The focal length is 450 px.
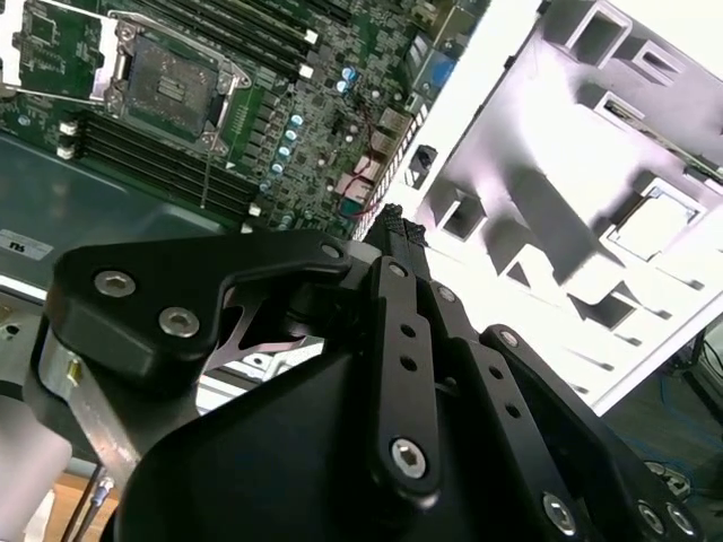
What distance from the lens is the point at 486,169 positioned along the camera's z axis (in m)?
0.364

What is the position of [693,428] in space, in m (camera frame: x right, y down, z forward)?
(1.285, 0.616, 1.707)

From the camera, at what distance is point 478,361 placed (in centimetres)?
9.4

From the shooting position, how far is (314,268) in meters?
0.105

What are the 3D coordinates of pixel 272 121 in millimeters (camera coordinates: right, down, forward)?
(-65, -110, 334)

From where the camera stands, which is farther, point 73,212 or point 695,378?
point 695,378

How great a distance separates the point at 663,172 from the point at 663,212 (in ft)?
0.107

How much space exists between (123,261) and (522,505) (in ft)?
0.250

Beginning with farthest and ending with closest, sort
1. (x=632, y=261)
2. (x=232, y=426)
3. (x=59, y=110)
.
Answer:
(x=632, y=261)
(x=59, y=110)
(x=232, y=426)

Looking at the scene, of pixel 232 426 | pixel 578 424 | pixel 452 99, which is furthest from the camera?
pixel 452 99

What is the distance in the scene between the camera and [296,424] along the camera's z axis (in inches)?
2.70

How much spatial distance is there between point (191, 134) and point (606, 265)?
29.8cm

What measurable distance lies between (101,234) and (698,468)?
7.688 feet

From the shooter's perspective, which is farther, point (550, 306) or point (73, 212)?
point (550, 306)

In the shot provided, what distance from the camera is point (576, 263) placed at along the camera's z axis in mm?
250

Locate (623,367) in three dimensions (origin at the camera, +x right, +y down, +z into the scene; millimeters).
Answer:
(283, 106, 478)

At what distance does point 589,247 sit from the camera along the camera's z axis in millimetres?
250

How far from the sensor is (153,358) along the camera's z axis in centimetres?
6.7

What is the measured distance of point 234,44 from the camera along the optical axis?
1.008ft

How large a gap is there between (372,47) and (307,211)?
0.438 feet

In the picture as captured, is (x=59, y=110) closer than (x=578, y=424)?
No

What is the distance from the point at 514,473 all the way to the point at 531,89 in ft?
1.066

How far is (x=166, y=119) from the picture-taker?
1.097 ft
